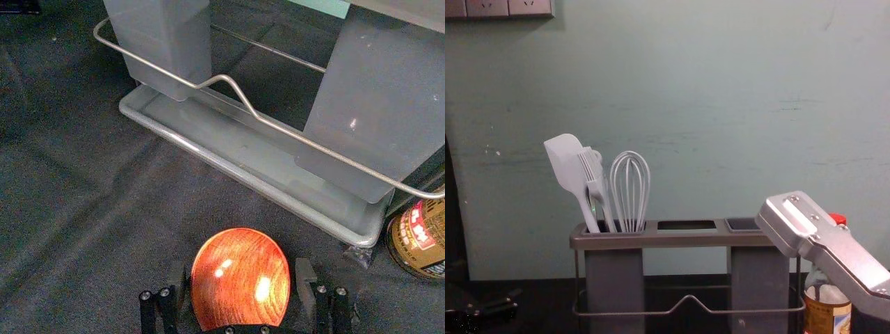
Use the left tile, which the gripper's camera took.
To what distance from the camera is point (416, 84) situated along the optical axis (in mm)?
105

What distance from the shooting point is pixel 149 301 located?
0.122 meters

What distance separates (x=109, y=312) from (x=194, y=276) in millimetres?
63

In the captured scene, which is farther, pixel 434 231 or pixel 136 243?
pixel 136 243

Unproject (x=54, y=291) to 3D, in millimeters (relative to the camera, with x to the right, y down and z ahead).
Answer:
(-112, 83, 182)

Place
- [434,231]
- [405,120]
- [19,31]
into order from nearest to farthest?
[405,120] < [434,231] < [19,31]

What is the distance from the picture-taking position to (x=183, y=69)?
0.197 metres

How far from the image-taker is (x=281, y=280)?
6.48 inches

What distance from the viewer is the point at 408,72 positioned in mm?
103

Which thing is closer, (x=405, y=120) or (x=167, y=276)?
(x=405, y=120)

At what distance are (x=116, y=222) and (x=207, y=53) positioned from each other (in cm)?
14.7

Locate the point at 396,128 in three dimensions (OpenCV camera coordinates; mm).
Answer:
(79, -18, 123)

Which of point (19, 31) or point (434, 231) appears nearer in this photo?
point (434, 231)

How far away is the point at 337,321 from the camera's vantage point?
116mm

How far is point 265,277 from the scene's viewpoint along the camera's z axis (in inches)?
6.50

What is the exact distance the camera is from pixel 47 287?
183mm

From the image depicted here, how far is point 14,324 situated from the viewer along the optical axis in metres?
0.173

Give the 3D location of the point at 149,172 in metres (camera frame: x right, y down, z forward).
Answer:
(-0.060, 0.004, 0.229)

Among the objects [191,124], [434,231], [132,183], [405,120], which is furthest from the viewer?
[191,124]

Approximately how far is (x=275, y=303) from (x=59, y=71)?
31.2 centimetres

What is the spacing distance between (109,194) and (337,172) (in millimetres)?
170

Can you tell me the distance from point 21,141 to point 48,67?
0.102 meters

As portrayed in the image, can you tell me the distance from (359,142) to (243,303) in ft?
0.366
